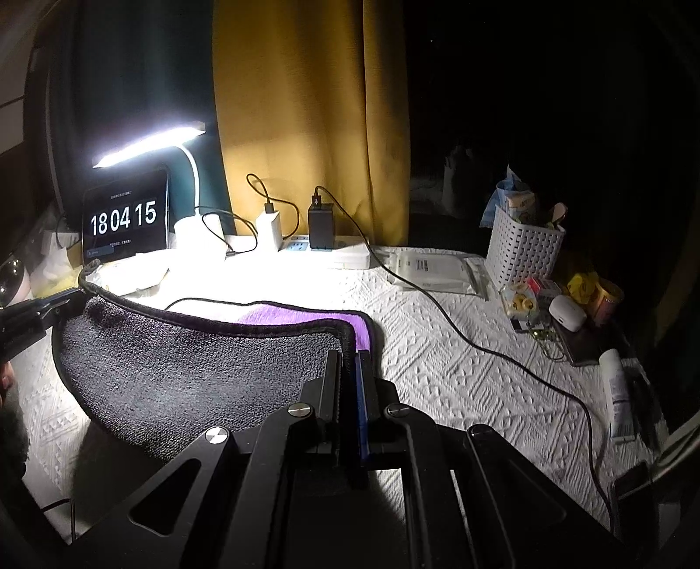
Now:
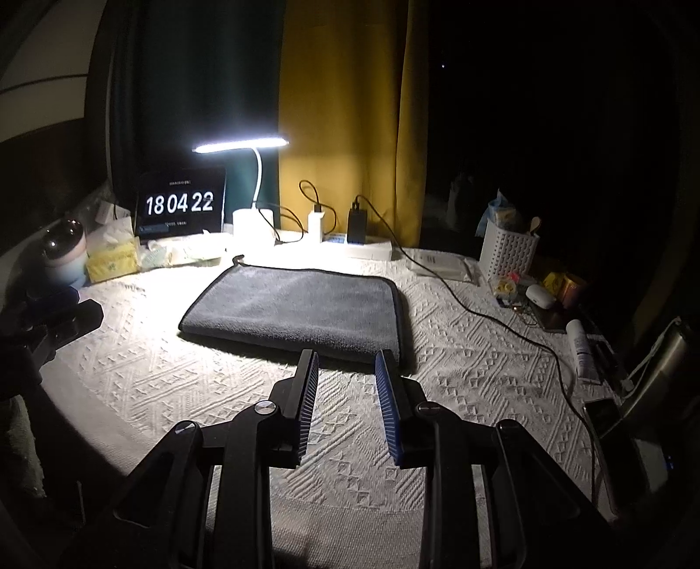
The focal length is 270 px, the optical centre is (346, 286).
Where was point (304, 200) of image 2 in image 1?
[257, 197]
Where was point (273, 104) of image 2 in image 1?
[209, 82]
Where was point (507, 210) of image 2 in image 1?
[522, 195]
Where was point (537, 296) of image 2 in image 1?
[563, 313]
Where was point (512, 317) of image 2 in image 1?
[532, 349]
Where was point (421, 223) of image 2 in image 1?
[409, 212]
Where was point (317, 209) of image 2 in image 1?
[269, 209]
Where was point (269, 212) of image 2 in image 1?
[215, 218]
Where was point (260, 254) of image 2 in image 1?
[208, 272]
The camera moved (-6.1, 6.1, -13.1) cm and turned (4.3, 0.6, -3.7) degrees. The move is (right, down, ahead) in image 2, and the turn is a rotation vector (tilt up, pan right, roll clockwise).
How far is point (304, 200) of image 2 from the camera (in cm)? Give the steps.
In image 1: (257, 197)
Lens distortion: too large to triangulate
Depth by eye ≈ 59.8 cm
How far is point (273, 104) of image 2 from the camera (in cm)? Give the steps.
In image 1: (209, 82)
Lens distortion: too large to triangulate
Depth by eye ≈ 48.6 cm
